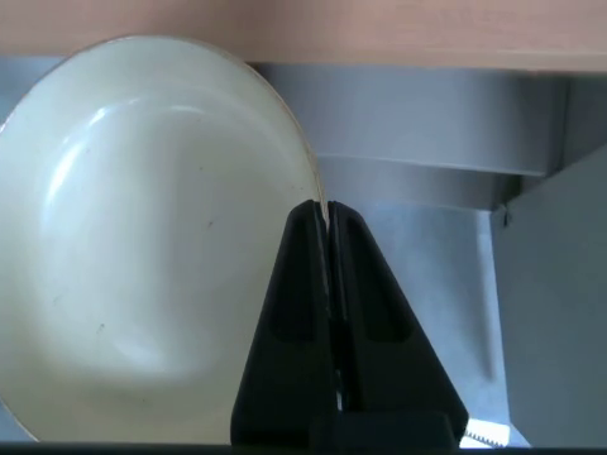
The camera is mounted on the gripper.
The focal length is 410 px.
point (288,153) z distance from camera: 15.4 cm
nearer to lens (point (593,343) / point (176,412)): point (176,412)
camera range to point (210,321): 17.0 cm
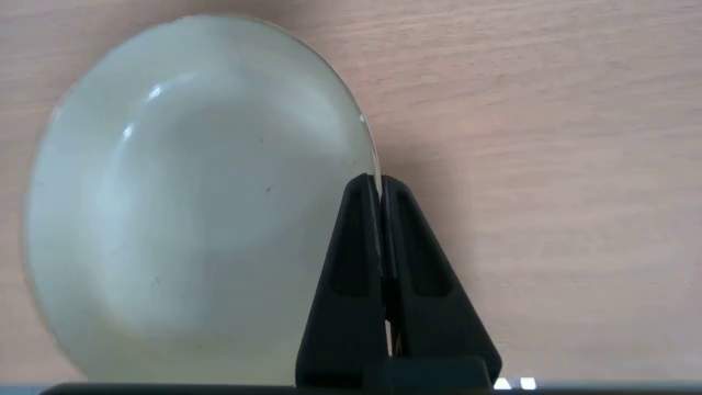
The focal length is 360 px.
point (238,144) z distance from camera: 17.1 cm
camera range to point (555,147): 17.8 cm
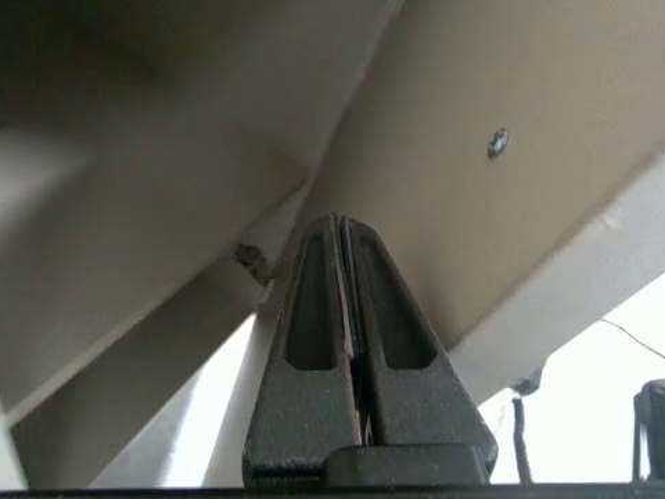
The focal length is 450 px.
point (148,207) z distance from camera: 39.6 cm
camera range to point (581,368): 103.2 cm
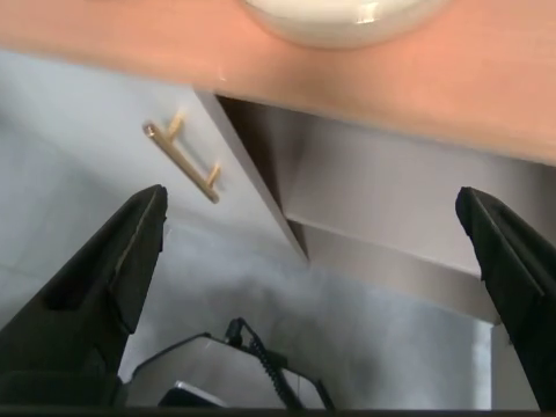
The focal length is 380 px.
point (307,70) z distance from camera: 23.9 cm
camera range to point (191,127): 31.3 cm
